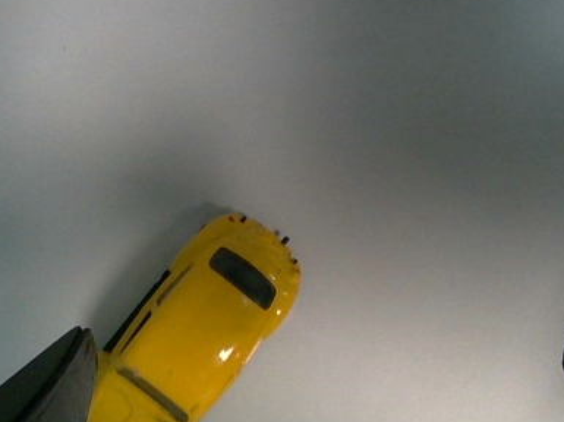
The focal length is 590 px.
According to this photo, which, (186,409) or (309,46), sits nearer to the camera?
(186,409)

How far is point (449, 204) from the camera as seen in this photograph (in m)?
0.235

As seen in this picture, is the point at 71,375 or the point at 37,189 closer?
the point at 71,375

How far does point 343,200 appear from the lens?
231mm

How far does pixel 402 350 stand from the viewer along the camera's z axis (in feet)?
0.757

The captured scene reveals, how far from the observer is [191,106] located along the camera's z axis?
229 millimetres

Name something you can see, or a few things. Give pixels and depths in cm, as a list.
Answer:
- white table (387, 69): 23.6 cm
- yellow toy car (189, 349): 18.5 cm

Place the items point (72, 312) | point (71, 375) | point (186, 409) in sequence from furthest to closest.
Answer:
point (72, 312) > point (186, 409) > point (71, 375)

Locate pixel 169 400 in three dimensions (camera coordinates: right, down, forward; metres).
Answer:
(-0.036, 0.061, 0.186)

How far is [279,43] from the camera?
0.233 metres

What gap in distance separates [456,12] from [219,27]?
0.097 m

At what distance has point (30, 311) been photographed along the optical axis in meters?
0.218

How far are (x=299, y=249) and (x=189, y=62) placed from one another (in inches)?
3.37

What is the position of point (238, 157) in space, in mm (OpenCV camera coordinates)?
(-17, -21, 229)

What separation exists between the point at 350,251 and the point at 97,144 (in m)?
0.107

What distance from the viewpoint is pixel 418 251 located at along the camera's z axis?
9.17 inches

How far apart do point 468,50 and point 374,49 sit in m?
0.039

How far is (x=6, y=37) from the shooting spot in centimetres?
22.2
